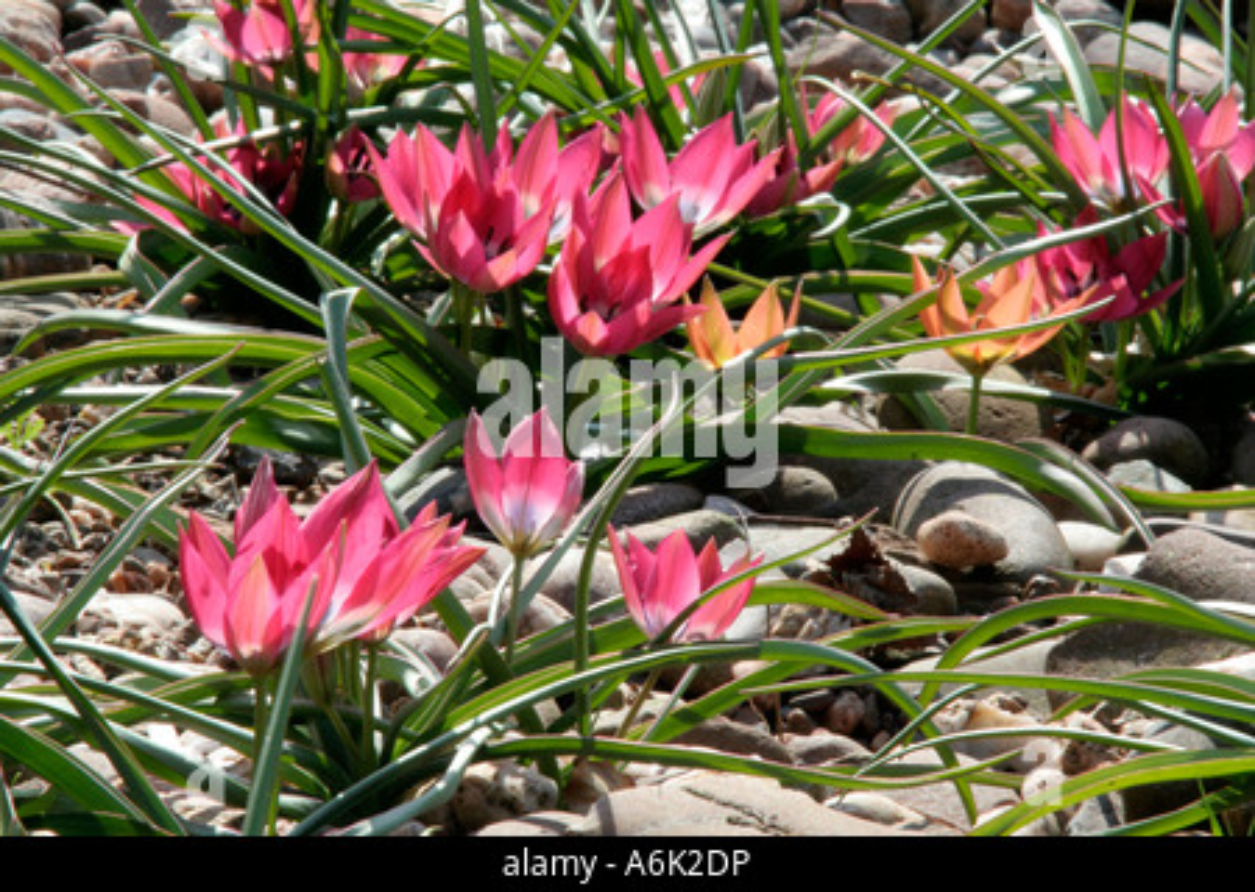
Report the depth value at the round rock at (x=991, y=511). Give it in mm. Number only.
1018
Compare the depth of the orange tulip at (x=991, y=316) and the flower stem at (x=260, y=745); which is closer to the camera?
flower stem
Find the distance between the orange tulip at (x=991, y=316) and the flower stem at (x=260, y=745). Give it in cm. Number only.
43.3
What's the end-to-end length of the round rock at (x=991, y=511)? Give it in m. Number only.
0.076
